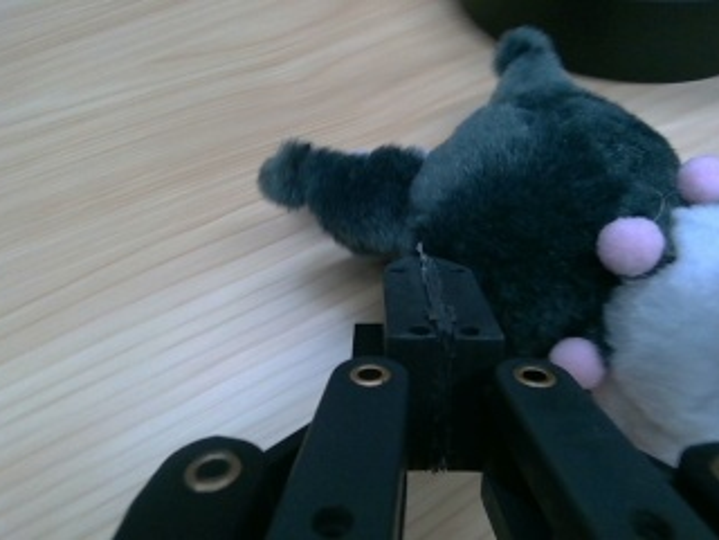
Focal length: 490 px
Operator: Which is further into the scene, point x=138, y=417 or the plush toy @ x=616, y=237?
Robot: point x=138, y=417
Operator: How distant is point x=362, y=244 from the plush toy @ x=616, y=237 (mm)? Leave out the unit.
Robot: 56
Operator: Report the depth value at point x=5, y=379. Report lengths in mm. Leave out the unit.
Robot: 136
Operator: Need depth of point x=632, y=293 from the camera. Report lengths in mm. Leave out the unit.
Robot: 85
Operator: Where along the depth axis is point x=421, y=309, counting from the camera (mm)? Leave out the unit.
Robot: 81
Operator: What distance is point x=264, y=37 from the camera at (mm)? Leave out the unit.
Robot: 213
